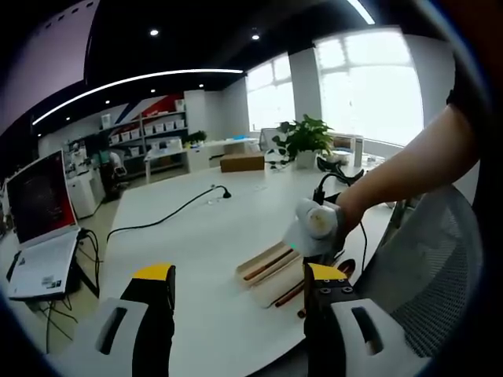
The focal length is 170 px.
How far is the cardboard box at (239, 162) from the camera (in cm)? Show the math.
Physical size ≈ 29.8 cm
Opposite edges: (220, 163), (264, 161)
Size in the image = √((264 − 220)² + (163 − 161)²) = 44 px
Depth = focal length × physical size ÷ size in the image = 170 × 29.8 ÷ 44 = 115.1 cm
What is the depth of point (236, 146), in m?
3.848
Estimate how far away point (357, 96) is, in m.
1.847
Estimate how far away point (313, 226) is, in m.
0.181
